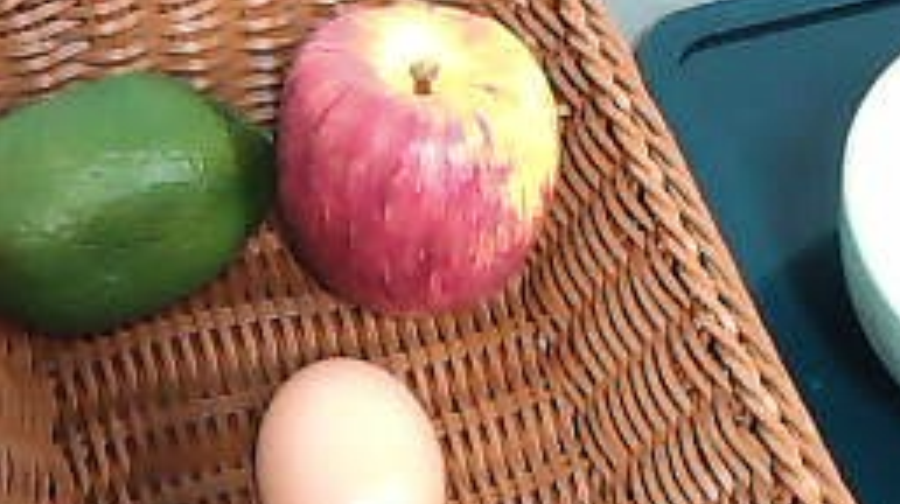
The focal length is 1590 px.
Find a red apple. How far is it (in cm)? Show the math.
Location: (421, 117)
Endpoints: (418, 1), (418, 309)
Size in pixels = 309 - 1 = 308 px
Actual size: about 7.6 cm
Distance from the camera = focal length * actual size / size in pixels = 1590 * 7.6 / 308 = 39.2 cm
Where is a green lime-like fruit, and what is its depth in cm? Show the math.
Location: (110, 190)
Endpoints: (60, 95), (149, 312)
Size in pixels = sqrt((149 - 60)^2 + (312 - 95)^2) = 235 px
Actual size: about 5.5 cm
Distance from the camera = focal length * actual size / size in pixels = 1590 * 5.5 / 235 = 37.2 cm
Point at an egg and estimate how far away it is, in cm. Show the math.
Location: (351, 488)
Endpoints: (257, 477), (442, 477)
Size in pixels = 442 - 257 = 185 px
Actual size: about 4.3 cm
Distance from the camera = focal length * actual size / size in pixels = 1590 * 4.3 / 185 = 37.0 cm
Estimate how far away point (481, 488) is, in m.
0.407
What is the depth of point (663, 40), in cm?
48.8
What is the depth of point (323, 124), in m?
0.373
